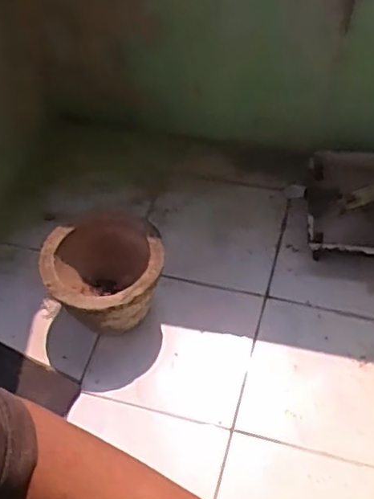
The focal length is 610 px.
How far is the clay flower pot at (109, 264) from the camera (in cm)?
114.9
